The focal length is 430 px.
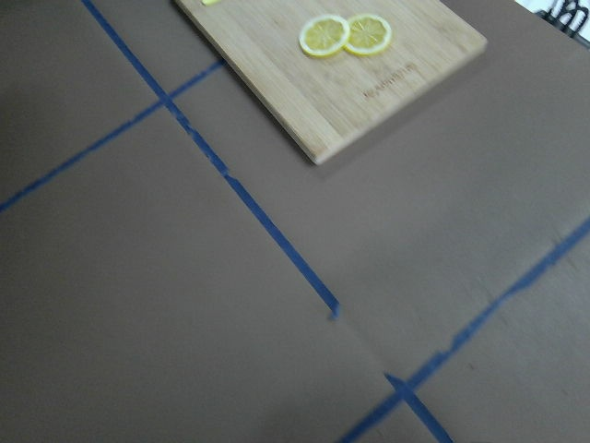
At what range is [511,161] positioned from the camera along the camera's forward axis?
0.43 metres

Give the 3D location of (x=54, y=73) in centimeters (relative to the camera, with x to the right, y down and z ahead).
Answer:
(-30.1, -18.3, 53.1)

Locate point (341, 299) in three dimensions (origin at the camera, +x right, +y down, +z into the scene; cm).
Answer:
(4.2, 7.3, 39.3)

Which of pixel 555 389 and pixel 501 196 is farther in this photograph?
pixel 501 196

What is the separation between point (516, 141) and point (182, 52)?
1.307 feet

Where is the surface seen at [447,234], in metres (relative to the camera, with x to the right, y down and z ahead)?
(0.144, 0.014, 0.407)

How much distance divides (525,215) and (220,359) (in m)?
0.32

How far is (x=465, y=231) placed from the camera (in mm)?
406

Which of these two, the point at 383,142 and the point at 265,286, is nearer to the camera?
the point at 265,286

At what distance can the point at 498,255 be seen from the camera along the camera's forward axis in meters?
0.40

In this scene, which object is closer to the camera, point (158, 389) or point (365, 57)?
point (158, 389)

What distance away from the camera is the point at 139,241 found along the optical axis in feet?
1.42

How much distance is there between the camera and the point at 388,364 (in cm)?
36.8

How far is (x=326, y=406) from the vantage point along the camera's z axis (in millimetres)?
359

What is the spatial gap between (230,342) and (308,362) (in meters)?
0.07

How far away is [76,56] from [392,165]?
16.45 inches

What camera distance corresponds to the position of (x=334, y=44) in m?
0.48

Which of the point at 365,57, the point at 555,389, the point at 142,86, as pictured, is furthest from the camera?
the point at 142,86

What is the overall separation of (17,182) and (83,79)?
0.15 meters

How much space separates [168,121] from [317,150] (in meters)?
0.18

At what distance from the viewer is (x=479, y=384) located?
0.35 meters

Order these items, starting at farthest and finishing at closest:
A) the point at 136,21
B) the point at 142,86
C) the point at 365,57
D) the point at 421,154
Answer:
the point at 136,21 > the point at 142,86 > the point at 365,57 > the point at 421,154

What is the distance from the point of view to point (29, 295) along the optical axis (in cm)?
42.0
